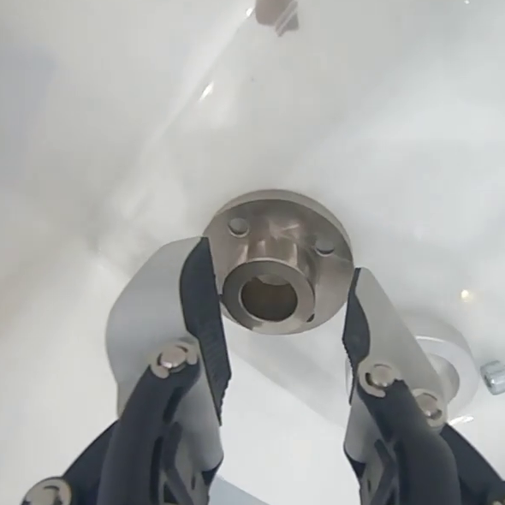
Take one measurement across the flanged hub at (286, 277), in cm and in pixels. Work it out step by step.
Real size ≈ 4.8 cm
Edges: (262, 191), (302, 331)
Apparent size = √((302 − 262)² + (331 − 191)²) = 146 px
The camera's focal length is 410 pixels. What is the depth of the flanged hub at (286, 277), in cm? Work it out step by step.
Distance from the camera = focal length × real size ÷ apparent size = 410 × 4.8 ÷ 146 = 13.5 cm
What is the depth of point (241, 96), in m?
0.123
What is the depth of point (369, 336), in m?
0.102
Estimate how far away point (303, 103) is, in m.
0.124
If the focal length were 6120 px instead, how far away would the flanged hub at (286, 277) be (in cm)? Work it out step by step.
Distance from the camera = focal length × real size ÷ apparent size = 6120 × 4.8 ÷ 146 = 201.2 cm
